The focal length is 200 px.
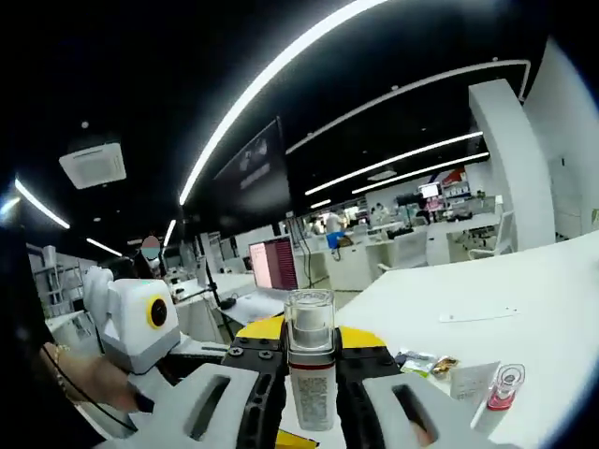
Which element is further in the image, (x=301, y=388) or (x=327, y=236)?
(x=327, y=236)

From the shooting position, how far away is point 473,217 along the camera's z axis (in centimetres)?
239.7

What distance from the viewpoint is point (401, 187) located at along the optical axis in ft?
18.666

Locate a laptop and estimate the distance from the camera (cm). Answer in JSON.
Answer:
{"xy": [276, 266], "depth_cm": 81.9}

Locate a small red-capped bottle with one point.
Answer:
[504, 383]

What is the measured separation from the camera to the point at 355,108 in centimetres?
260.1

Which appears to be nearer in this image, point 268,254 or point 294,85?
point 268,254

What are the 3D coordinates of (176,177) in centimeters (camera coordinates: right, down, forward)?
(-251.3, -102.5, 292.4)

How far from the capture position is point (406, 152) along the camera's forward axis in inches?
175.81

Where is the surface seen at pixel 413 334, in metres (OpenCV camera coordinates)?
(0.305, 0.307, 0.478)

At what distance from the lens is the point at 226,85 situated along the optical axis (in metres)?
1.520

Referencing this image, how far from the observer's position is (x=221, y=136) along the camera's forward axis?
2.206 meters

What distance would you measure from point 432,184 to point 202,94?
5.727m

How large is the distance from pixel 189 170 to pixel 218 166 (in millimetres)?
625

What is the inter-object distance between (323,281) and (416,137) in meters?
4.106

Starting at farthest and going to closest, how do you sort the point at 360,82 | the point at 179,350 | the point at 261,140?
1. the point at 360,82
2. the point at 261,140
3. the point at 179,350

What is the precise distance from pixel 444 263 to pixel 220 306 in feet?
8.071

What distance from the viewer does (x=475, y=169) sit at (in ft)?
14.470

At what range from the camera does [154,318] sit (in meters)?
0.103
